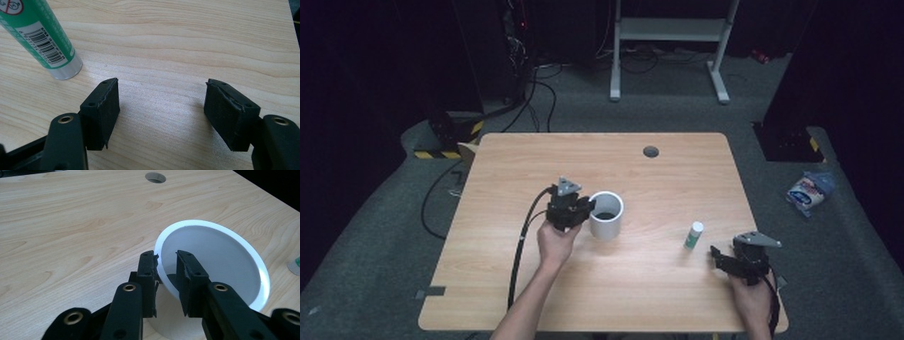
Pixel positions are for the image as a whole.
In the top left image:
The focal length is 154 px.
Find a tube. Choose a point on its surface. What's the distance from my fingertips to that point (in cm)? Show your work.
Where the fingertips would meet: pixel (161, 93), depth ≈ 11.2 cm
Tube: pixel (39, 39), depth ≈ 8.6 cm
Ahead = object depth - fingertip depth = 8.6 - 11.2 = -2.6 cm
Right of the fingertips ≈ -7.1 cm
Down from the fingertips ≈ -3.2 cm
Total distance = √(ahead² + right² + down²) = √((-2.6)² + (-7.1)² + (-3.2)²) = 8.2 cm
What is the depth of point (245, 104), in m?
0.06
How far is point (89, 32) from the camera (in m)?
0.14
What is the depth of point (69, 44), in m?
0.11
